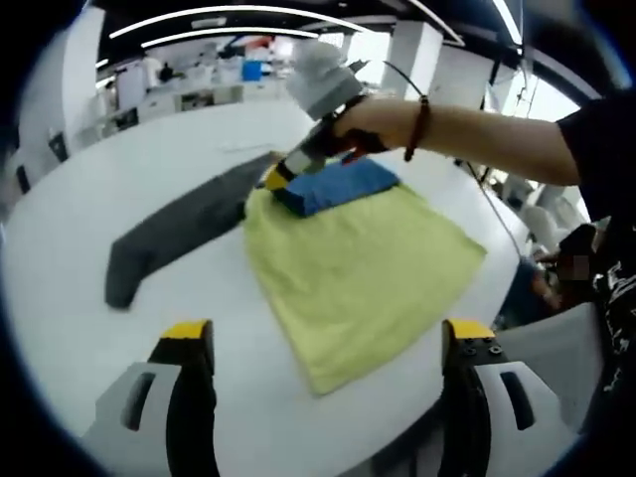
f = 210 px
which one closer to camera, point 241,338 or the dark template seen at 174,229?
Point 241,338 sits closer.
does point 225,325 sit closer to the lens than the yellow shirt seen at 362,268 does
yes
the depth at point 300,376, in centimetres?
Depth: 15.3 cm.
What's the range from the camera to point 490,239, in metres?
I'd estimate 0.352 m.
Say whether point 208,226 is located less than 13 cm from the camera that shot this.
no
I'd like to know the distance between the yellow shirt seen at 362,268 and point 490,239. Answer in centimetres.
It comes to 32.7 cm.
